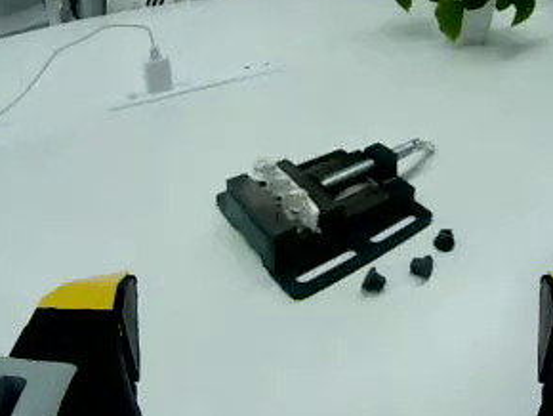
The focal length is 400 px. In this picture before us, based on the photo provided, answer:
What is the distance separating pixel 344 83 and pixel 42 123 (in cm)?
45.0

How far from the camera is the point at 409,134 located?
1.511ft

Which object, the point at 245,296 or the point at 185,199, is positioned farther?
the point at 185,199

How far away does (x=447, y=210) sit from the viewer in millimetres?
352

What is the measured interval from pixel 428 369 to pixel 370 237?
0.127 m

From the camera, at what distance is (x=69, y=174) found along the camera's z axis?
1.327 feet

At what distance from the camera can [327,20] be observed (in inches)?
33.99

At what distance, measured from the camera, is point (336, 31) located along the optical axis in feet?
2.588

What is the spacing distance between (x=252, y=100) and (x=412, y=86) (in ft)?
0.805

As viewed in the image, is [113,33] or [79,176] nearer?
[79,176]

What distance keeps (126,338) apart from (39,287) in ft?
0.822

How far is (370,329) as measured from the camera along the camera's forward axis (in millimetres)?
266

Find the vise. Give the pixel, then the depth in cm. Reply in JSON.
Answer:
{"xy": [327, 197], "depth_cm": 30.7}

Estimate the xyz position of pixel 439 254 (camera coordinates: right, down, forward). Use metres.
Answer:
(0.131, 0.043, 0.313)

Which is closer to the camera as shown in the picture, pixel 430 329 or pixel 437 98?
pixel 430 329

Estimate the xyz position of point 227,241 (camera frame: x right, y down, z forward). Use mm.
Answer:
(-41, 29, 336)

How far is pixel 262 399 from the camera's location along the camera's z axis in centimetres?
23.0

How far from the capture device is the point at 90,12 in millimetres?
969
